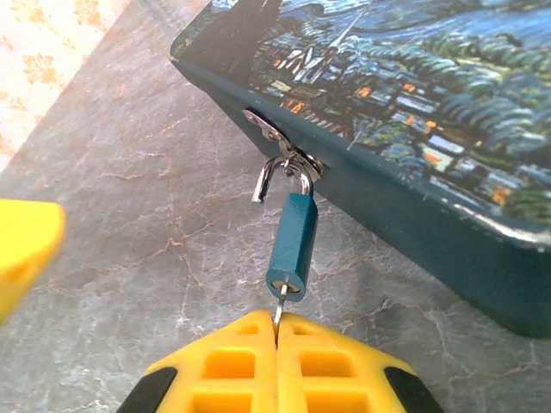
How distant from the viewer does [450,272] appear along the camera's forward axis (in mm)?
100

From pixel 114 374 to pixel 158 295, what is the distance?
0.045 meters

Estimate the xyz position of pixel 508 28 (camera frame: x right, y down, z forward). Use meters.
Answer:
(0.052, -0.040, 0.075)

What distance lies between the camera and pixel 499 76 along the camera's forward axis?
0.235ft

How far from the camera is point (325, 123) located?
8.8 centimetres

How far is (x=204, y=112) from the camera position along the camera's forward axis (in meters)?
0.264

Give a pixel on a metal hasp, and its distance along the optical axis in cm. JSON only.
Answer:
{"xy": [281, 143], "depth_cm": 11.3}

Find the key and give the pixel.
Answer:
(280, 303)

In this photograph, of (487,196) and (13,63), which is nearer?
(487,196)

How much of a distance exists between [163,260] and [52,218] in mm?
107

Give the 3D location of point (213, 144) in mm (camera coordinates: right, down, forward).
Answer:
(-45, -42, 235)

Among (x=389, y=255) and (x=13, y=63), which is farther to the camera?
(x=13, y=63)

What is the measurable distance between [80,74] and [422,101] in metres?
0.602

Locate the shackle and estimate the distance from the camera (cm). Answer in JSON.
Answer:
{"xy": [269, 175], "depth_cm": 11.7}

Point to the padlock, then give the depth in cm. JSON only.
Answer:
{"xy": [293, 243], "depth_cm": 9.4}

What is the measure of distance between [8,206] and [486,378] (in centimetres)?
15.0

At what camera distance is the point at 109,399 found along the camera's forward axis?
168mm

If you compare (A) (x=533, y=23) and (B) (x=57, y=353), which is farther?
(B) (x=57, y=353)

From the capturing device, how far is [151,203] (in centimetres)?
23.8

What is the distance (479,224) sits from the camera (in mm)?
62

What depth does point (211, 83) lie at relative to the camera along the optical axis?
0.408ft
